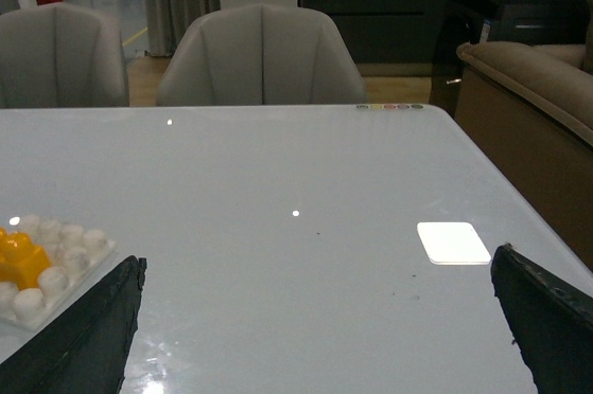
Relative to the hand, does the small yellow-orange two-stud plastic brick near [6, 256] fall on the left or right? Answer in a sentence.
Relative to the end effector, the small yellow-orange two-stud plastic brick near [6, 256] falls on the left.

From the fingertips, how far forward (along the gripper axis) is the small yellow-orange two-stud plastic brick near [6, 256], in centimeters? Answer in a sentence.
The forward distance from the fingertips along the gripper's axis to the small yellow-orange two-stud plastic brick near [6, 256] is 22.2 cm.

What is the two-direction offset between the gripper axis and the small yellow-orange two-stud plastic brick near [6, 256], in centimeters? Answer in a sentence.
In the gripper's frame, pointing the fingers straight at the small yellow-orange two-stud plastic brick near [6, 256] calls for a shift of 25.2 cm to the left and 20.2 cm down.

